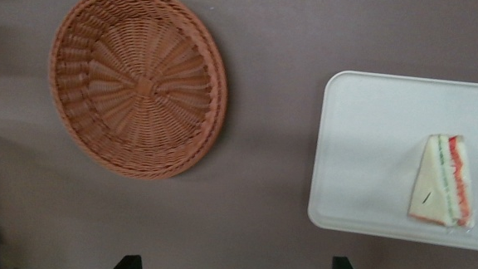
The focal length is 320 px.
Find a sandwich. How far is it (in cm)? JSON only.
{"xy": [444, 182], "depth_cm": 50.9}
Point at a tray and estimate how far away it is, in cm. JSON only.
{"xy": [369, 154], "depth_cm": 52.2}
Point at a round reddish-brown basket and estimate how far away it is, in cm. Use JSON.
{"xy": [138, 81], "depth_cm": 53.2}
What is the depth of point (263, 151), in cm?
54.8
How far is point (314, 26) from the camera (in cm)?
48.4
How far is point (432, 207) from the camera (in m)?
0.524
